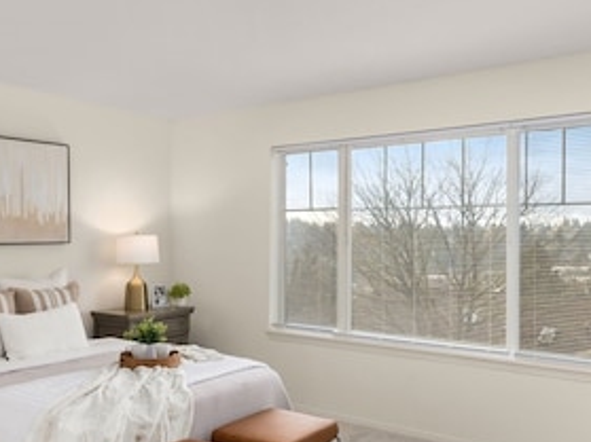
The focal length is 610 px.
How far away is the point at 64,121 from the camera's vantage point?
466 centimetres

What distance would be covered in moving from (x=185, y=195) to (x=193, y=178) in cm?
18

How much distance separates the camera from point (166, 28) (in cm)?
323

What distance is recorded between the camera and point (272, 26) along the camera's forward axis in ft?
10.6

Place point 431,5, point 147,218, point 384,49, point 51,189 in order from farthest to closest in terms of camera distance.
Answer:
point 147,218 > point 51,189 > point 384,49 > point 431,5

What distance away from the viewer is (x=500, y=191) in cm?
420

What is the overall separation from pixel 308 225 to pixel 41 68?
2.34 metres

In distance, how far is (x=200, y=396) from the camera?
9.74 feet

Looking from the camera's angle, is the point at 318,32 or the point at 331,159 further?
the point at 331,159

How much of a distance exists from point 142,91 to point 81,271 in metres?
1.52

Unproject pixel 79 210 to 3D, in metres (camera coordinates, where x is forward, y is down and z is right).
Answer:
(4.78, -0.08, -1.77)

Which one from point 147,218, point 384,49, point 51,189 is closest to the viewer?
point 384,49

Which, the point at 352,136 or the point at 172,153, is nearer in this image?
the point at 352,136

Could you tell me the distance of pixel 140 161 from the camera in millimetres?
5321

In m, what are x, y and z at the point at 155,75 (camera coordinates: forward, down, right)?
(4.12, -1.00, -0.98)

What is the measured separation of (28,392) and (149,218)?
283 cm

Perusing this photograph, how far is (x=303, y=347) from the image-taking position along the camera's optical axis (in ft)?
16.0

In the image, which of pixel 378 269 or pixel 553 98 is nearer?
pixel 553 98

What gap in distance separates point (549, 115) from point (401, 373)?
1971 millimetres

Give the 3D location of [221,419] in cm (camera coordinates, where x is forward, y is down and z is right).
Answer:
(304, 102, -39)

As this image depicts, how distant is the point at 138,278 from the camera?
195 inches

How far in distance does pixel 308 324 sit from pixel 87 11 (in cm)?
300

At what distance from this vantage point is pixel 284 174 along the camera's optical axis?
5133mm
